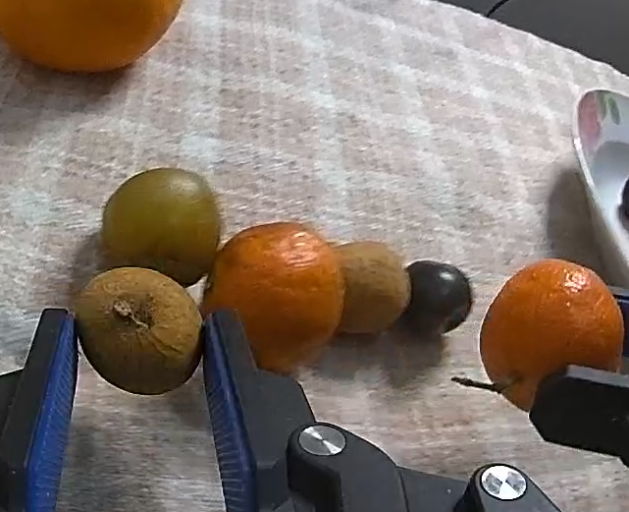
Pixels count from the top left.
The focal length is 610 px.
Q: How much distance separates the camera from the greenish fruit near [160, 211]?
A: Around 14.6 centimetres.
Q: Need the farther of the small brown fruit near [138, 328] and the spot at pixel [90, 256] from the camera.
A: The spot at pixel [90, 256].
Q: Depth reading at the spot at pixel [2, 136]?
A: Around 16.7 centimetres.
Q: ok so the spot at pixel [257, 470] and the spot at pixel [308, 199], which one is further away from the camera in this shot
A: The spot at pixel [308, 199].
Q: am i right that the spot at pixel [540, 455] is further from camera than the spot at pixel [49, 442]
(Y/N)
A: Y.
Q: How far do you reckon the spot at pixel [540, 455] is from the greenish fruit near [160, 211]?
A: Around 14.4 centimetres.
